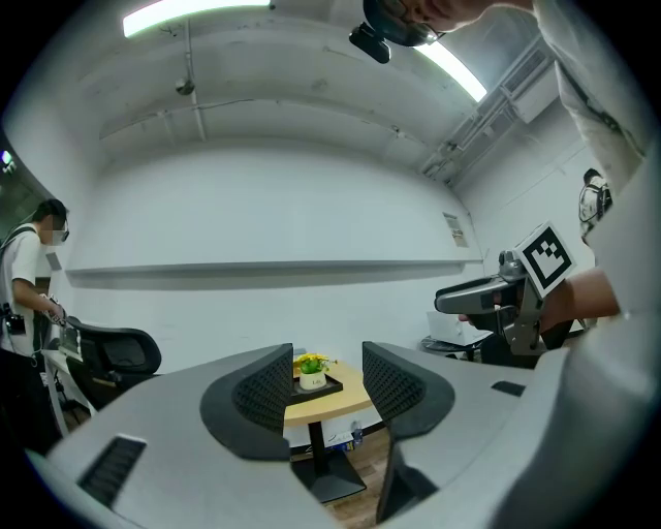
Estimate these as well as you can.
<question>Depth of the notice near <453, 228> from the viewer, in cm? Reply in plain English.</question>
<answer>The notice near <453, 228> lies at roughly 196.4 cm from the camera.</answer>
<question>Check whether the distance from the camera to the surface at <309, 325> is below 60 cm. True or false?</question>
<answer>false</answer>
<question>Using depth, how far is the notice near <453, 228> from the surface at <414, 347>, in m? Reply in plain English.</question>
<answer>The real-world distance between the notice near <453, 228> and the surface at <414, 347> is approximately 1.836 m.</answer>
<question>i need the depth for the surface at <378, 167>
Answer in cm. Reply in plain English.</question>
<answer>The camera sees the surface at <378, 167> at a depth of 188.8 cm.</answer>
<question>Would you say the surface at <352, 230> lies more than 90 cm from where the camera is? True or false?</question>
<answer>true</answer>
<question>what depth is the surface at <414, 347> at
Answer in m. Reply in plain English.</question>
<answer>From the viewpoint of this photo, the surface at <414, 347> is 1.285 m away.</answer>
